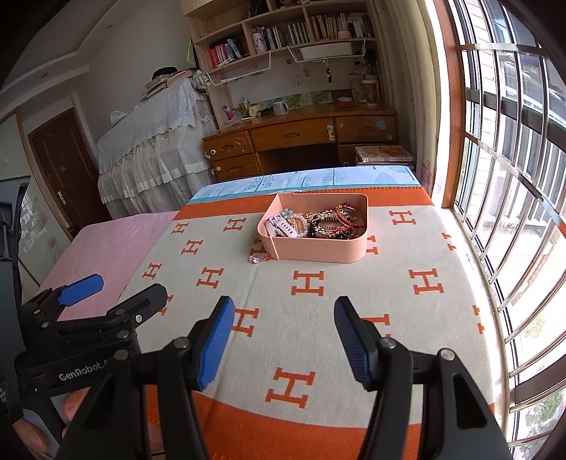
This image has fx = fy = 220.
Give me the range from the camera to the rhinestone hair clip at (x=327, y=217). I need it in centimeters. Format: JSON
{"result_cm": 38.6}

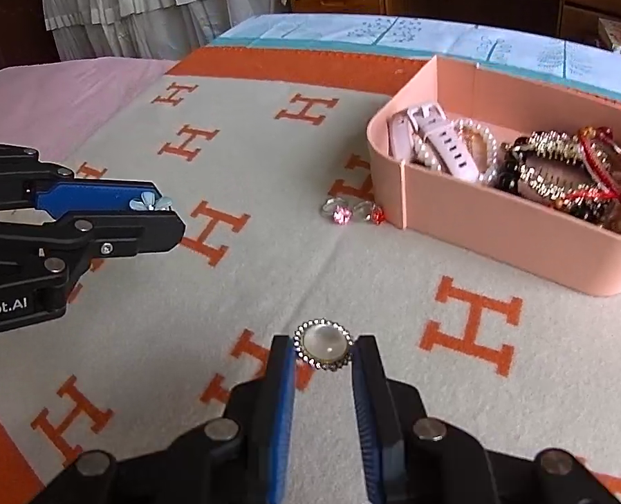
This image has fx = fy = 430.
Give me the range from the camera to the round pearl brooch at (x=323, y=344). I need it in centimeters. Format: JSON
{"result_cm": 12.9}

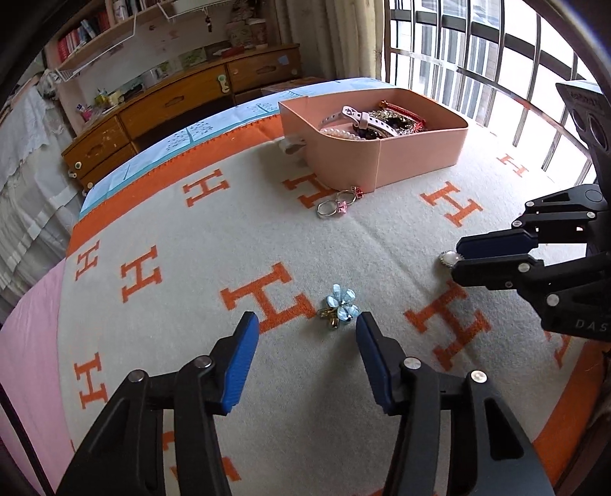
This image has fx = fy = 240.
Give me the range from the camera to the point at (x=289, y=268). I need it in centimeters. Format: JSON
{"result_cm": 15.2}

